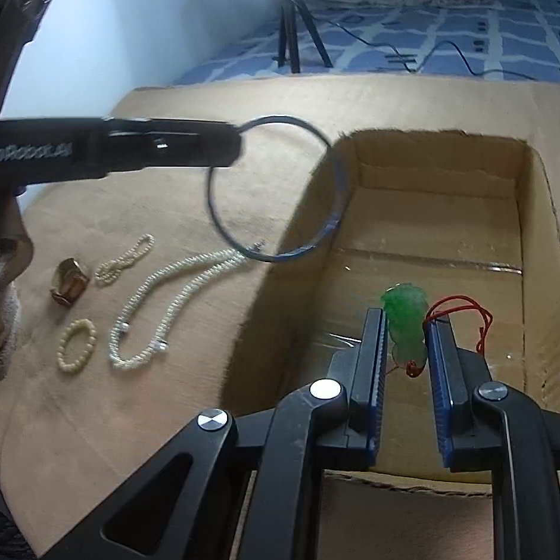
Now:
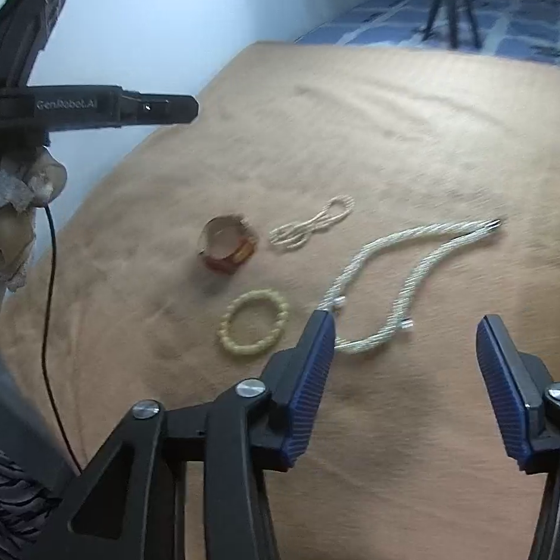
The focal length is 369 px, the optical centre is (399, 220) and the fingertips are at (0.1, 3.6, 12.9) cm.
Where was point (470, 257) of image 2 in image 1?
[227, 284]
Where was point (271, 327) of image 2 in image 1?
[84, 349]
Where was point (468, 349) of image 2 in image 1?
[204, 369]
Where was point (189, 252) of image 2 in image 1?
[49, 291]
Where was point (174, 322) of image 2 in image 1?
[37, 348]
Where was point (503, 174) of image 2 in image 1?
[283, 197]
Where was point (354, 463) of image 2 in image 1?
[124, 462]
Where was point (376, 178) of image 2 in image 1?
[179, 214]
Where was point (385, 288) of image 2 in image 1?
[156, 314]
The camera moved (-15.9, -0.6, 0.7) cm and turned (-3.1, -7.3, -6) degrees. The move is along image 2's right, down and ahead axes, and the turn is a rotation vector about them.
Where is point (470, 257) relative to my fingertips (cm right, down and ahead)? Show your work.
Same point in image 1: (227, 284)
Lens distortion: too large to triangulate
Depth ≈ 27.6 cm
Right of the camera = (x - centre x) × depth / focal length = (470 - 399) × 27.6 / 369 = 5.3 cm
Down from the camera = (y - centre y) × depth / focal length = (257 - 220) × 27.6 / 369 = 2.8 cm
From the fingertips = (right, down, depth) - fingertips = (5.3, 2.8, 27.6) - (0.1, 3.6, 12.9) = (5.2, -0.8, 14.7) cm
Between the fingers? no
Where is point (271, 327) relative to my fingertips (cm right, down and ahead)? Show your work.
Same point in image 1: (84, 349)
Lens distortion: too large to triangulate
Depth ≈ 25.1 cm
Right of the camera ≈ -9.4 cm
Down from the camera ≈ 7.8 cm
From the fingertips = (right, down, depth) - fingertips = (-9.4, 7.8, 25.1) - (0.1, 3.6, 12.9) = (-9.5, 4.2, 12.2) cm
Between the fingers? no
